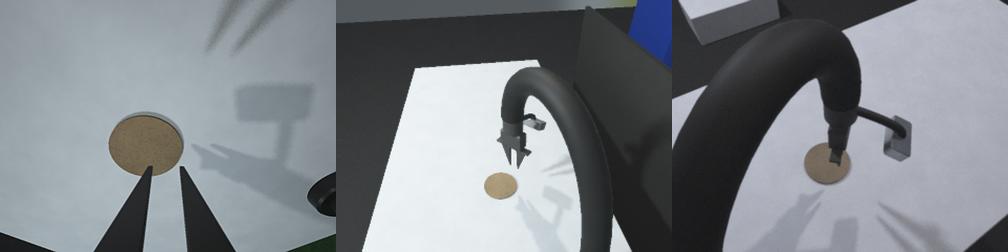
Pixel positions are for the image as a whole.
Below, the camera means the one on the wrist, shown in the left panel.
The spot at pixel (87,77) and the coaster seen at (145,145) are 10.0 centimetres apart.
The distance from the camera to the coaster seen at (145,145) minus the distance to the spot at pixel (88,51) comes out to 4.6 centimetres.
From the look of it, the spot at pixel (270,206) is 25.3 centimetres from the camera.
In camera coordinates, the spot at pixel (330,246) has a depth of 34.1 centimetres.
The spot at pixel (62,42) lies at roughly 13.4 centimetres from the camera.
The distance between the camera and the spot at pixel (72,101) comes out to 16.0 centimetres.
